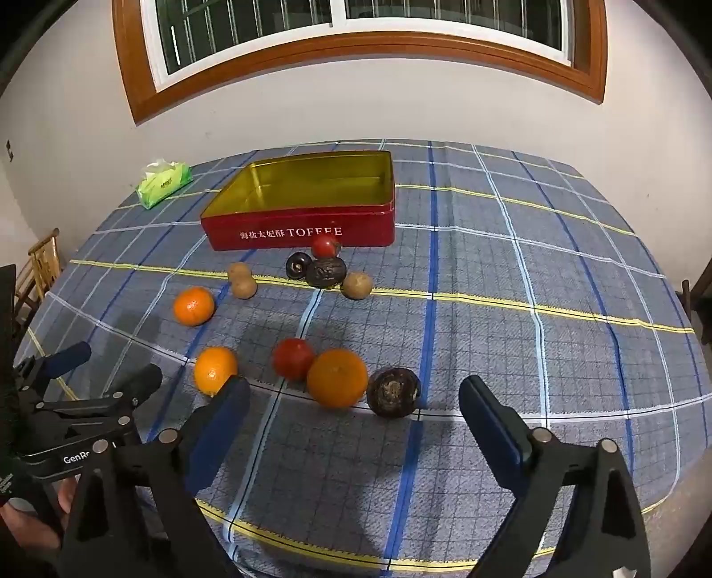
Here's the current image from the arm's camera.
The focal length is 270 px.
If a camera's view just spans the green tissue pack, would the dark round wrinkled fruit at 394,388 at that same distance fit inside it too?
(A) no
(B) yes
B
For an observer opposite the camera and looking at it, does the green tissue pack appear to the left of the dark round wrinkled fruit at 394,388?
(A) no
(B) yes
A
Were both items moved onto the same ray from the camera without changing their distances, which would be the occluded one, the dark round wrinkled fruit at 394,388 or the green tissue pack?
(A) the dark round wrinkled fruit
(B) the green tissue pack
B
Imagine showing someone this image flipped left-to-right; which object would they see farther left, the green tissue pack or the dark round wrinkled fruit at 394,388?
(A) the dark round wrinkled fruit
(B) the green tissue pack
A
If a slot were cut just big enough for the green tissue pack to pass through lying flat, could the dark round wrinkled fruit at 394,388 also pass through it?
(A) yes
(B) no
A
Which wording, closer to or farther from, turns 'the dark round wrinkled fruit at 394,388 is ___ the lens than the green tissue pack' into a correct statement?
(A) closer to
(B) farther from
A
